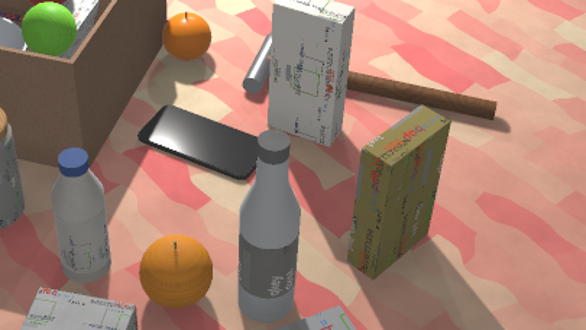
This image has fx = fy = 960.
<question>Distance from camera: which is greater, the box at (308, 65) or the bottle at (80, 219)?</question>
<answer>the box</answer>
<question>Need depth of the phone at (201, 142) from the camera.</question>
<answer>about 1207 millimeters</answer>
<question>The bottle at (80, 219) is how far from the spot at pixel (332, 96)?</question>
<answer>about 355 millimeters</answer>
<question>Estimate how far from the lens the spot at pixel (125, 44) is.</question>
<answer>about 1205 millimeters</answer>
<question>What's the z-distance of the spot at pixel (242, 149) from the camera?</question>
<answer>about 1201 millimeters</answer>
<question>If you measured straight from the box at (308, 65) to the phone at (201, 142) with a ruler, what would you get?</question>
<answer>about 170 millimeters</answer>
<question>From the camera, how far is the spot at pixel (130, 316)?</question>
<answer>about 838 millimeters</answer>
